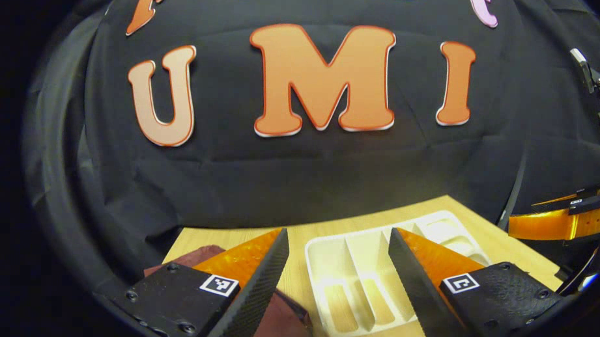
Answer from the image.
Prompt: what depth is the white bookshelf at (372, 275) at
Response: 462 mm

Prompt: What is the distance between the camera and the spot at pixel (373, 45)?
Response: 422 mm

Prompt: What is the depth value of the spot at pixel (299, 194)?
Response: 634 mm

Prompt: Of the spot at pixel (228, 127) and the spot at pixel (257, 266), which is a longer way from the camera?
Response: the spot at pixel (228, 127)

Prompt: Measure how far the white bookshelf at (372, 275) and the spot at pixel (373, 45) are from each other.
Response: 691 mm

Prompt: Is the spot at pixel (403, 43) in front of the spot at pixel (427, 114), as seen from the camera?
Response: yes

Prompt: Can you tell how far the spot at pixel (319, 88) is from the camera?
Response: 472 mm

Prompt: Not the pixel distance, the real one: how far is the spot at pixel (427, 114) from the spot at pixel (228, 127)?
Response: 577 mm

